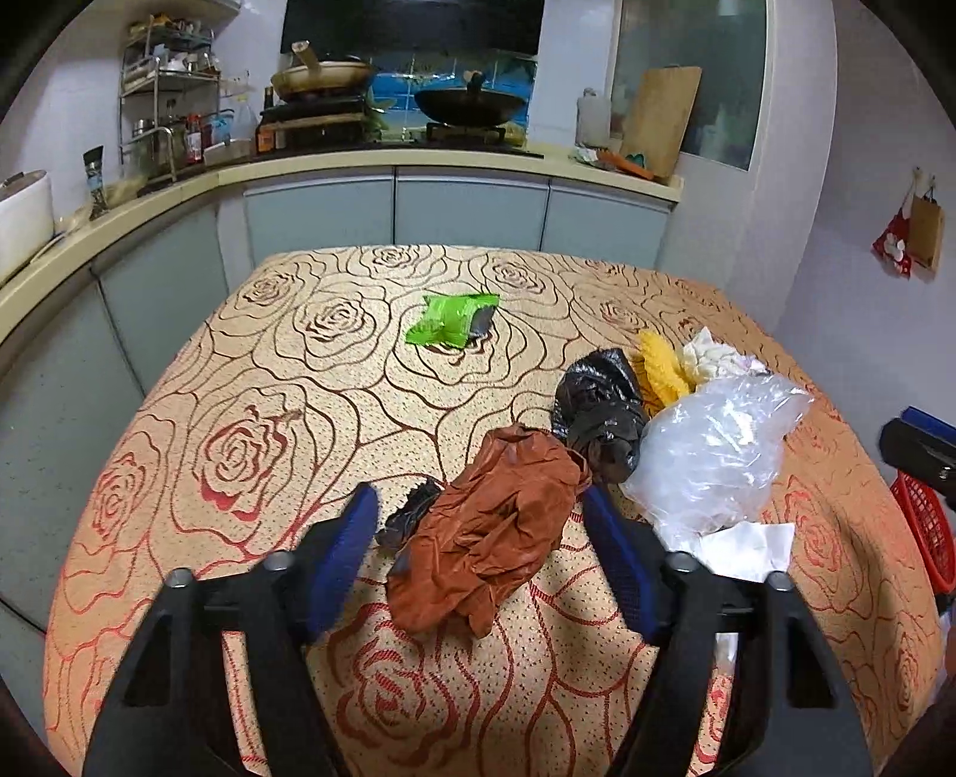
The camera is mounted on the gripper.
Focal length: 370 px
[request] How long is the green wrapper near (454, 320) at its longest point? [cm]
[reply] 5.7 cm
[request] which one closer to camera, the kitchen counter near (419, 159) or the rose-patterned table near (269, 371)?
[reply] the rose-patterned table
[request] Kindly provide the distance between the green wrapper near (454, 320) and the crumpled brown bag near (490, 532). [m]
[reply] 0.180 m
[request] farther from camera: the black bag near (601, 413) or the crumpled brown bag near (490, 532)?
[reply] the black bag
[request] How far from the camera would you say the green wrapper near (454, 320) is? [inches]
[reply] 10.1 in
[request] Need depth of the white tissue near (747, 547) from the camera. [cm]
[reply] 12.0 cm
